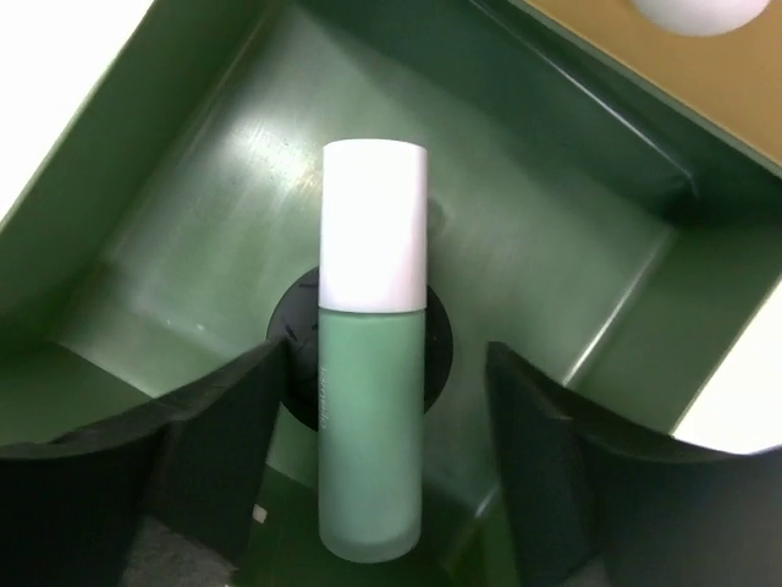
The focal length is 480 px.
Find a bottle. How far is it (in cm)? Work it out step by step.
Location: (373, 214)
Endpoints: (372, 140), (372, 561)
Apparent span = 561 - 140 = 421 px
Actual span ~ 11.1 cm
Depth = focal length * actual span / apparent span = 480 * 11.1 / 421 = 12.7 cm
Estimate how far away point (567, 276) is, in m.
0.196
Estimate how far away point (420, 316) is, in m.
0.131
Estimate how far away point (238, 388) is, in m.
0.105
